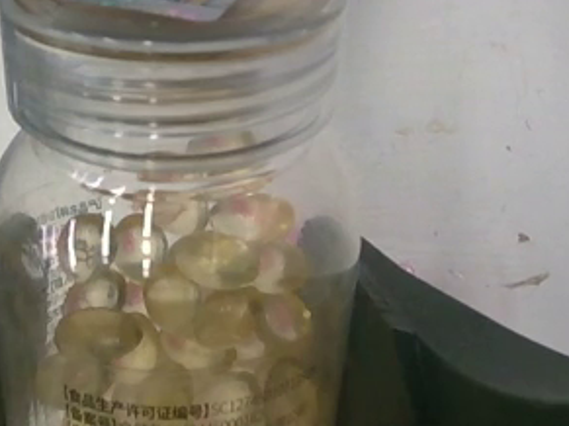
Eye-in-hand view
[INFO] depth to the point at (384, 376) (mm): 96
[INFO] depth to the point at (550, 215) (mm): 307
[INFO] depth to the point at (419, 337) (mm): 91
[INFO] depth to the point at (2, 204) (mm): 87
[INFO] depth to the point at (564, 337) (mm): 300
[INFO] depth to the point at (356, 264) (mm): 117
